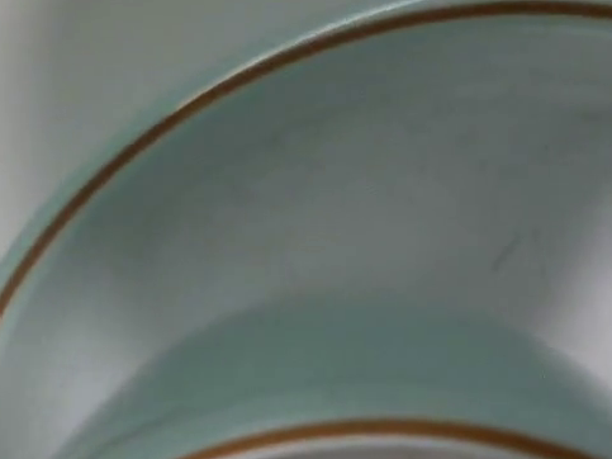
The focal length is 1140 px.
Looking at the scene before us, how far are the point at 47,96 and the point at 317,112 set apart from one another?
35mm

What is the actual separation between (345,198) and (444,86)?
19mm

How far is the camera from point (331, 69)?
14.7cm

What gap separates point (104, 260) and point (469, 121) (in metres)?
0.051

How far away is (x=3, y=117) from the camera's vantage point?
0.480ft

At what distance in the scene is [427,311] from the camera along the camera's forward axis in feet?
0.508

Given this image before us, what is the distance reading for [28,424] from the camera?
15.4cm

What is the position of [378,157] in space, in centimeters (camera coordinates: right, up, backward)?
(0.9, 0.9, -15.2)

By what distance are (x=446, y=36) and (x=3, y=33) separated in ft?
0.179

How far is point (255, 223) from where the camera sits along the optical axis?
15.4 cm

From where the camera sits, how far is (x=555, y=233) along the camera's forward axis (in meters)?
0.155

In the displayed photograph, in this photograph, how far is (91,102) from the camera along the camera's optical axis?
0.486 feet

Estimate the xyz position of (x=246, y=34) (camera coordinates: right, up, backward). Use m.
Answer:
(-0.008, 0.024, -0.147)

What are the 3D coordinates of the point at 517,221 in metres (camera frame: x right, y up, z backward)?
(0.028, 0.001, -0.154)

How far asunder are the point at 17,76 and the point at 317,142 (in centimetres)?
3.9

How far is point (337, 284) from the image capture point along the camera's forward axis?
15.5cm

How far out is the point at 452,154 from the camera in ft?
0.500
